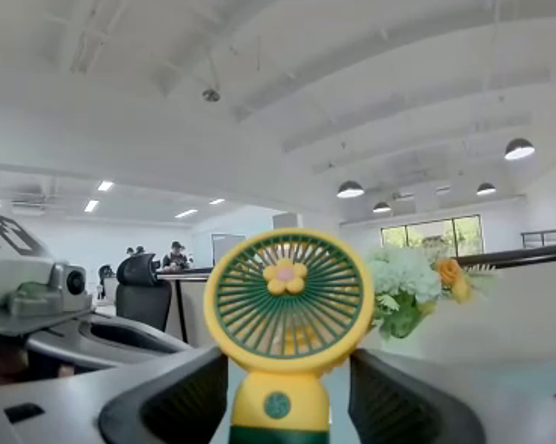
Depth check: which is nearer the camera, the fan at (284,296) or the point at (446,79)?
Pretty sure it's the fan at (284,296).
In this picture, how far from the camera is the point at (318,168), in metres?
Approximately 5.41m.
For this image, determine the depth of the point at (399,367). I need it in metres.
Somewhere near 0.06m.
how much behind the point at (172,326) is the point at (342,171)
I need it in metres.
4.31m.
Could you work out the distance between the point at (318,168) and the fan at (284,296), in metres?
5.57m or so.
